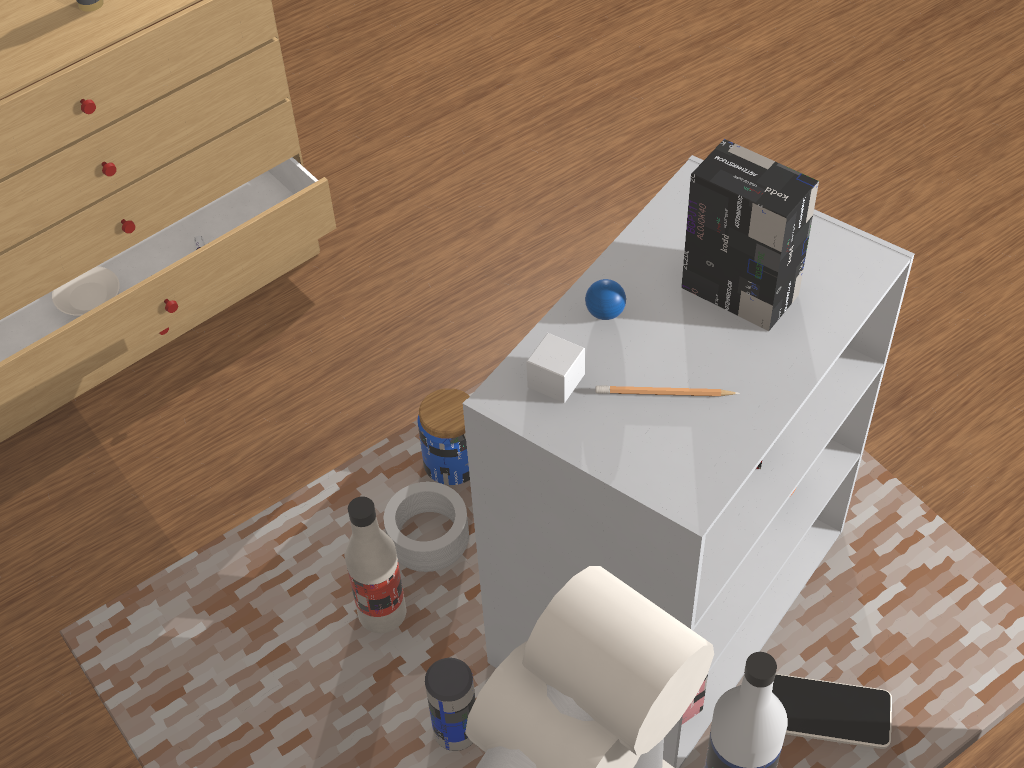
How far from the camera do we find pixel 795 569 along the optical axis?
1831 millimetres

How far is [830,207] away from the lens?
3.461m

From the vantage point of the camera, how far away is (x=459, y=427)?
1.849 m

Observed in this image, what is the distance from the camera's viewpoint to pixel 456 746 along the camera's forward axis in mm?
1688

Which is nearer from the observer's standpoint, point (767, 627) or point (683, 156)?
point (767, 627)

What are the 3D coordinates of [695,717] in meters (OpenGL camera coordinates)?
(0.214, -0.388, -1.711)

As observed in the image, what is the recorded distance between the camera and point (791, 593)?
1.810 meters

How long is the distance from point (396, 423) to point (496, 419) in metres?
1.759

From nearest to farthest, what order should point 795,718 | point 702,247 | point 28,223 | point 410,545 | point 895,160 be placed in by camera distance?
point 702,247 < point 795,718 < point 410,545 < point 28,223 < point 895,160

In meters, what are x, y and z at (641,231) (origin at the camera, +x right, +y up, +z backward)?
(0.133, 0.156, -1.507)

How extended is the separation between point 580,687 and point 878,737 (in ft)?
2.062

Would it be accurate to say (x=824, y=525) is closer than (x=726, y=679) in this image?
No

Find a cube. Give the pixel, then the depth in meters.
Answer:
[555,367], 1.347 meters

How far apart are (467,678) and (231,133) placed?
67.22 inches

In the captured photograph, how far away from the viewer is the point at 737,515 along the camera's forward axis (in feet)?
4.875

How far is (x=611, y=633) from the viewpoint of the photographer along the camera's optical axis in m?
1.194

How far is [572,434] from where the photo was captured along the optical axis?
1348 millimetres

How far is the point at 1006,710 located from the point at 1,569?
78.27 inches

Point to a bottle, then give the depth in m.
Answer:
(748,720), 1.473 m
